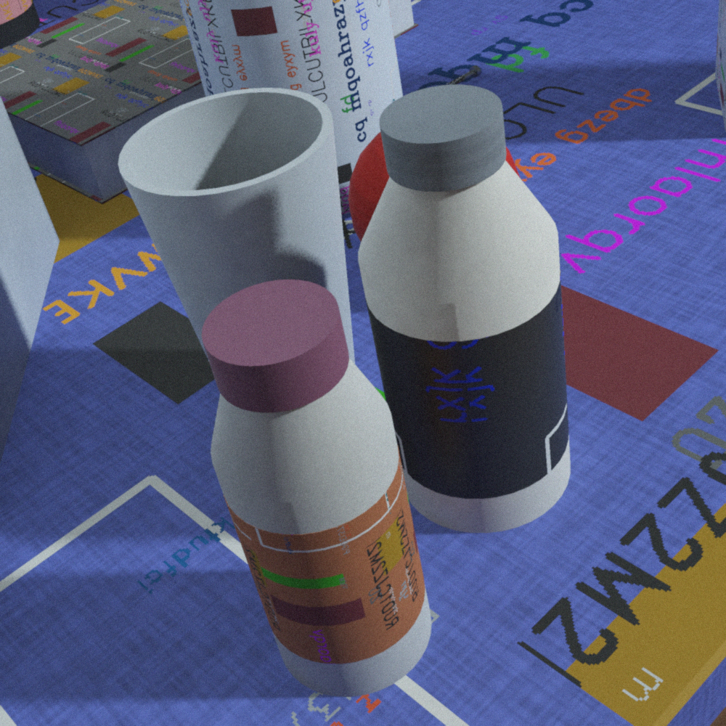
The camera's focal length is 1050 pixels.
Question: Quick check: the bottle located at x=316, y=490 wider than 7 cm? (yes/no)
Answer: No

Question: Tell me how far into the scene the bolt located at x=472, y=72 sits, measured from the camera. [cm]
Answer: 54.6 cm

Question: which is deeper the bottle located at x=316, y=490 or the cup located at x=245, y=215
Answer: The cup

